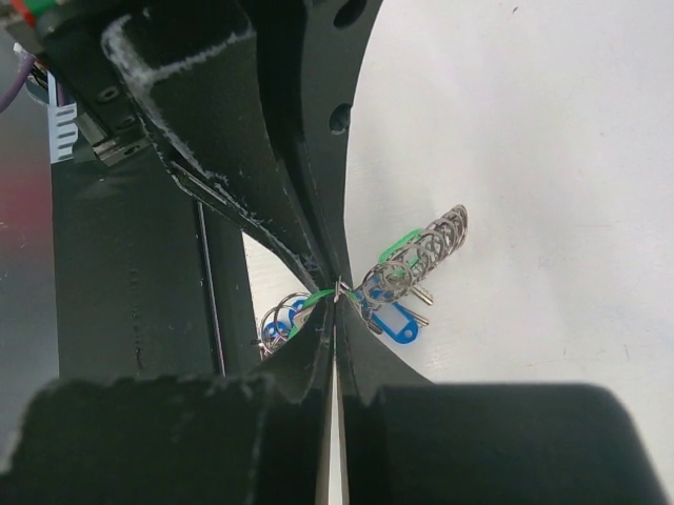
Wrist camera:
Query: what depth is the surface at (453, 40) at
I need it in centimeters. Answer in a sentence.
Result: The surface at (453, 40) sits 35.5 centimeters from the camera.
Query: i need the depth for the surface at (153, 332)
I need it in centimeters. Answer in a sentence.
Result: The distance from the camera to the surface at (153, 332) comes out to 32.8 centimeters.
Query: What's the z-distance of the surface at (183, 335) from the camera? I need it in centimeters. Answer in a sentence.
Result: The distance from the camera to the surface at (183, 335) comes out to 32.6 centimeters.
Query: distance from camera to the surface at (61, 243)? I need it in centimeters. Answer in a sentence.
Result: Along the camera's viewing axis, the surface at (61, 243) is 35.0 centimeters out.
